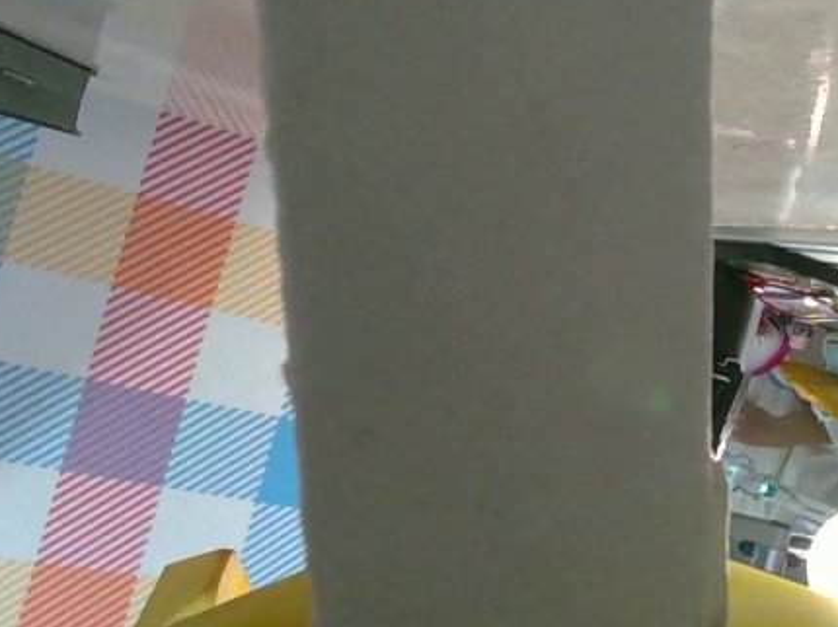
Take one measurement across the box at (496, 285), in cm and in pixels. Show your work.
Actual size ≈ 2.9 cm
Opposite edges: (283, 287), (710, 284)
Size in pixels = √((710 − 283)² + (287 − 284)²) = 427 px
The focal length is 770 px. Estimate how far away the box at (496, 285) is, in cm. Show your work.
Depth = focal length × actual size ÷ size in pixels = 770 × 2.9 ÷ 427 = 5.2 cm
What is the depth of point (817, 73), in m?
0.154
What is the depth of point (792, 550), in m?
1.019
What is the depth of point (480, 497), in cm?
5.3
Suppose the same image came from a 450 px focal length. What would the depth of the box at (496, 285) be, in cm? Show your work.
Depth = focal length × actual size ÷ size in pixels = 450 × 2.9 ÷ 427 = 3.1 cm
